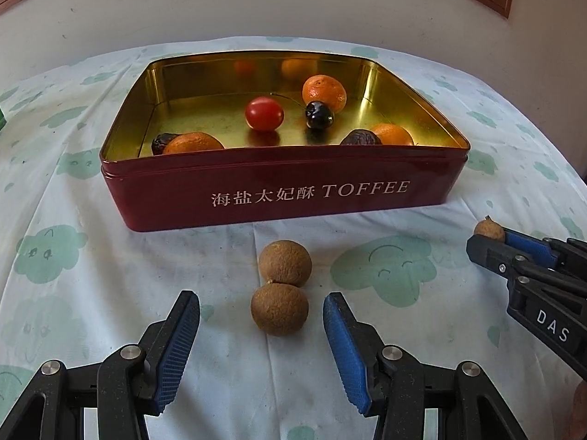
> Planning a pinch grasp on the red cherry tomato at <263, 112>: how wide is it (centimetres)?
roughly 3.0 centimetres
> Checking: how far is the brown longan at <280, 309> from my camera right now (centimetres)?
roughly 11.4 centimetres
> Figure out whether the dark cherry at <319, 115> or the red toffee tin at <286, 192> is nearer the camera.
the red toffee tin
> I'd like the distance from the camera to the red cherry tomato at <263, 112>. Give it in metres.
roughly 0.212 metres
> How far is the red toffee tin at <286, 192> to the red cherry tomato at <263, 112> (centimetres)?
roughly 9.3 centimetres
